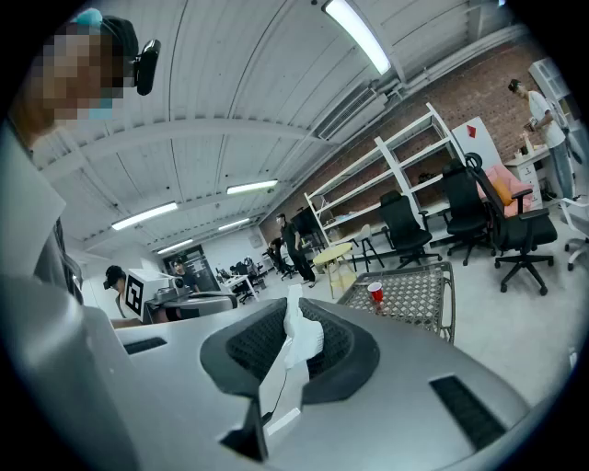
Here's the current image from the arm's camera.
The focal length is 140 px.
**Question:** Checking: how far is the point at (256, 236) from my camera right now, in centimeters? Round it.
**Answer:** About 632 centimeters.

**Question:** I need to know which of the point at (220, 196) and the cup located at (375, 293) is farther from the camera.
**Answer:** The more distant is the point at (220, 196).

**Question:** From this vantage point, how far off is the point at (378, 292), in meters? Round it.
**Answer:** Estimated at 0.63 meters.

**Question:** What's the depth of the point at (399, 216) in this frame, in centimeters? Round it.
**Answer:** Depth: 184 centimeters.

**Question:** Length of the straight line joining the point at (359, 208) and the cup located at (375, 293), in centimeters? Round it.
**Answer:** Estimated: 289 centimeters.

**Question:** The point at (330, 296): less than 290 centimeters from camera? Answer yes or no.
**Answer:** yes

